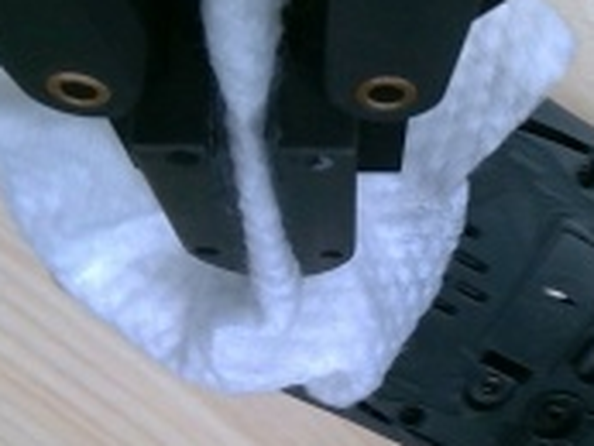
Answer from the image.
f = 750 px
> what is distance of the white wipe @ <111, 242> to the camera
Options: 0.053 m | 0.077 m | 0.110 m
0.110 m
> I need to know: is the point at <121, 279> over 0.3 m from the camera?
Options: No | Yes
No
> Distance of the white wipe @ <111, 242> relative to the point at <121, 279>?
0.006 m.
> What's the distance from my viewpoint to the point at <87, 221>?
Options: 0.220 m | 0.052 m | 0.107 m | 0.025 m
0.107 m
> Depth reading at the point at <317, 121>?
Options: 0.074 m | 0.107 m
0.074 m
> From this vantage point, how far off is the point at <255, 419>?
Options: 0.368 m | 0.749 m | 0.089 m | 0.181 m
0.181 m
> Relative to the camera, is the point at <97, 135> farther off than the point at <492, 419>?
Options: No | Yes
No
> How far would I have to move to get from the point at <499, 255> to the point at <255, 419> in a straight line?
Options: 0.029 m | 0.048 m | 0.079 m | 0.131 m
0.079 m
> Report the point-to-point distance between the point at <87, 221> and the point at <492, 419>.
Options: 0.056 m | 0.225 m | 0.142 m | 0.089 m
0.089 m
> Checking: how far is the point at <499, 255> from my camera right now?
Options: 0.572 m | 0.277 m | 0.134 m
0.134 m
